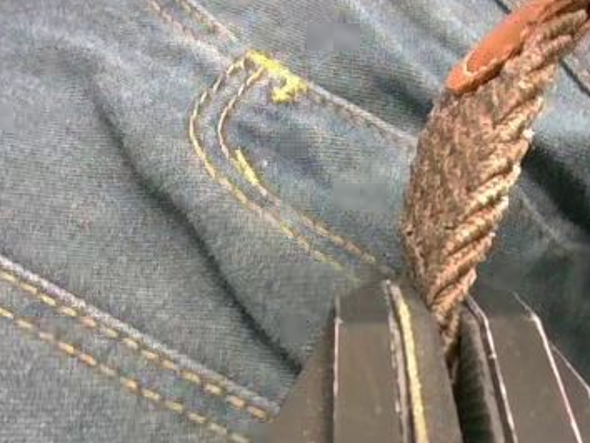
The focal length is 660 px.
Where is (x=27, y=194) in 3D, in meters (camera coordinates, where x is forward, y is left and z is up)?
(0.138, 0.052, 0.005)

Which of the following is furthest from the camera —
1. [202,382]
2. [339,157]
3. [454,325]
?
[339,157]

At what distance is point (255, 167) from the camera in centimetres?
14.2

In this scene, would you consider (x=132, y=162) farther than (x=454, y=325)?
Yes

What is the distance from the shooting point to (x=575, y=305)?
12.1 centimetres

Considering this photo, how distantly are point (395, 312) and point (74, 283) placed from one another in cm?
7.3

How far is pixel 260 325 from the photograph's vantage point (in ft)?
0.394

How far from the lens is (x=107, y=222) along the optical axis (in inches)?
5.31

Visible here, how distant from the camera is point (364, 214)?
0.136 metres

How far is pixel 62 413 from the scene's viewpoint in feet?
0.365

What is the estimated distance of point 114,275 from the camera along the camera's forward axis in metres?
0.127

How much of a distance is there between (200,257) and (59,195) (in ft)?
0.102

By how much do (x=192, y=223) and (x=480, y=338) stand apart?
0.076 metres

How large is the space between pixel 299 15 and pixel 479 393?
0.133 m

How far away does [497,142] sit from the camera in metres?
0.080

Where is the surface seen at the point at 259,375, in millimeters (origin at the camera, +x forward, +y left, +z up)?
(117, 6, -27)

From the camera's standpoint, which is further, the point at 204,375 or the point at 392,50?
the point at 392,50
